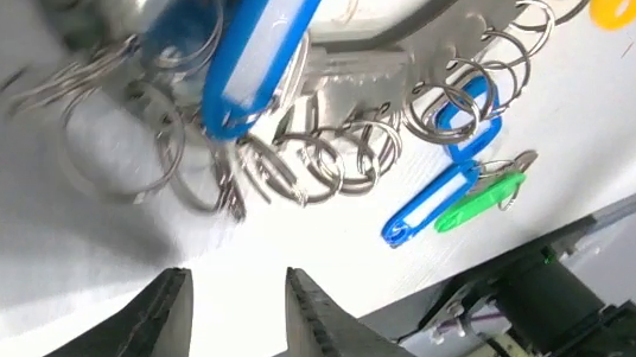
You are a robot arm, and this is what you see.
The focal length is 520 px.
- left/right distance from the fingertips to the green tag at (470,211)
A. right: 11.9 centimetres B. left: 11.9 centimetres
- A
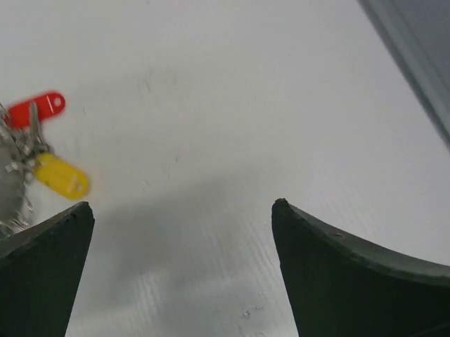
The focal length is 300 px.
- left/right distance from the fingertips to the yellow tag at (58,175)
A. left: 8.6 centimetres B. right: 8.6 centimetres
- A
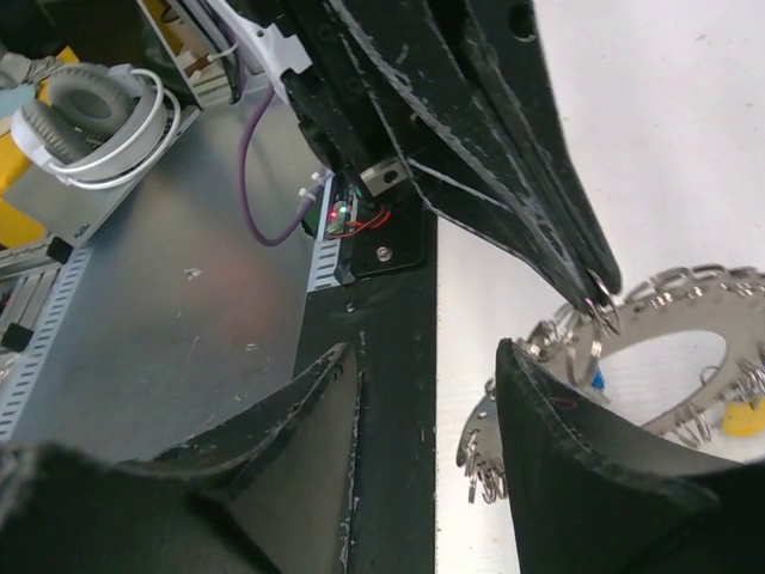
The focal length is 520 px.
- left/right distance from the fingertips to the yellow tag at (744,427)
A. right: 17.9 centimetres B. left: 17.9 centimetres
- A
